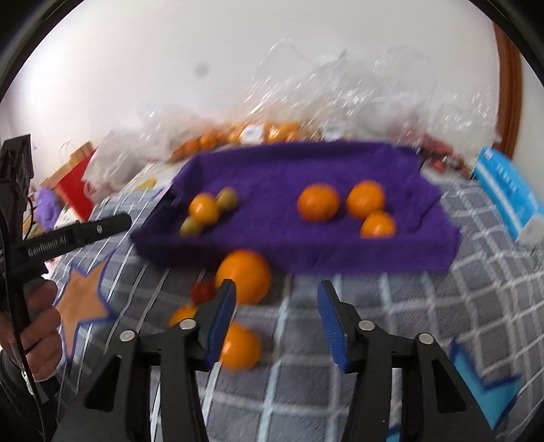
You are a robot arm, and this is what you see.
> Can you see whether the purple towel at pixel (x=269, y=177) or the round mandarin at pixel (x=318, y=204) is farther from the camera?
The purple towel is further away.
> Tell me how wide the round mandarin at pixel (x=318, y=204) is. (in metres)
I'd put it at 0.044 metres.
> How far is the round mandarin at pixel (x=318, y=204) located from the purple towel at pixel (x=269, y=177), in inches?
Best guess: 4.8 inches.
